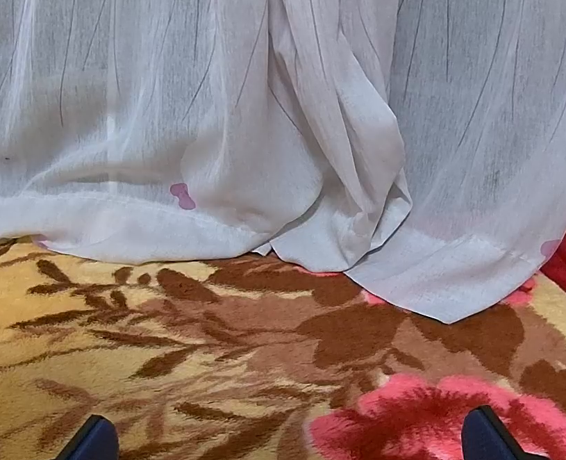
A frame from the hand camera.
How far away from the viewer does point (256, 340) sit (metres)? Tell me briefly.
Close to 0.332 meters.

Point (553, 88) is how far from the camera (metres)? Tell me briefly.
The camera is 0.361 meters from point (553, 88).

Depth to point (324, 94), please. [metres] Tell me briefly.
Somewhere near 0.359 meters.

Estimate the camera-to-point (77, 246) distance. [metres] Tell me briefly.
I'd say 0.459 meters.

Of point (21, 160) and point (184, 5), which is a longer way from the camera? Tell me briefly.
point (21, 160)

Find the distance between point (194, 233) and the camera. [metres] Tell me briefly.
0.462 meters.

